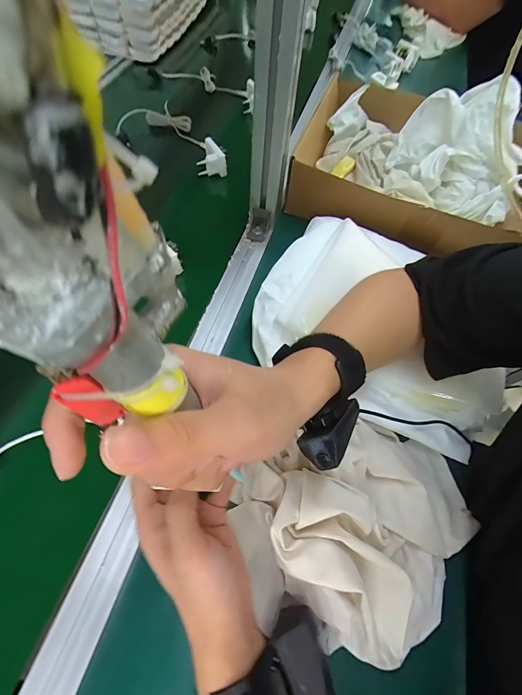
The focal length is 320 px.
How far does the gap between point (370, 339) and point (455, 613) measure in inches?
10.06

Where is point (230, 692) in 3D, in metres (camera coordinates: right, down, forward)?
(-0.019, 0.219, 0.204)

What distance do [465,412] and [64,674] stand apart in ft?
1.396

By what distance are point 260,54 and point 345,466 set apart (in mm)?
410

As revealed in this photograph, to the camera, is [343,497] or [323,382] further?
[343,497]

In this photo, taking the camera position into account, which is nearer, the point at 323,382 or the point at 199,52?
the point at 323,382

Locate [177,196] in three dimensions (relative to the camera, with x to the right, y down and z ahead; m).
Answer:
(-0.183, -0.332, 0.706)

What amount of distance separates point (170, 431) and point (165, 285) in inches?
2.17

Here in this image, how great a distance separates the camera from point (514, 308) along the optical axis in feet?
0.803

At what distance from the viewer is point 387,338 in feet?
1.048

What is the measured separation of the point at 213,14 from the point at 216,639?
57.96 inches

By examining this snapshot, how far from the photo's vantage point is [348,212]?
18.59 inches

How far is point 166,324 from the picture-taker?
0.124 meters

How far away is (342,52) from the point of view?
825 mm

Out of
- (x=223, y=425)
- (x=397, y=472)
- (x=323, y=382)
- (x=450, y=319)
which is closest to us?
(x=223, y=425)

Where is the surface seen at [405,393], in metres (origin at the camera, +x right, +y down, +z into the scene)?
(0.157, 0.050, 0.351)

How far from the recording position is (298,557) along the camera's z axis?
24.9 cm

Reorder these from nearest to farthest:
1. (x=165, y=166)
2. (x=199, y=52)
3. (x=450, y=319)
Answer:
1. (x=450, y=319)
2. (x=165, y=166)
3. (x=199, y=52)

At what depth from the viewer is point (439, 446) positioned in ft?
1.122

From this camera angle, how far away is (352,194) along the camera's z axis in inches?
17.25

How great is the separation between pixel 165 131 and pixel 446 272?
60.0cm

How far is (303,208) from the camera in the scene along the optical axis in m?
0.500

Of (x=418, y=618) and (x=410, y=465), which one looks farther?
(x=410, y=465)
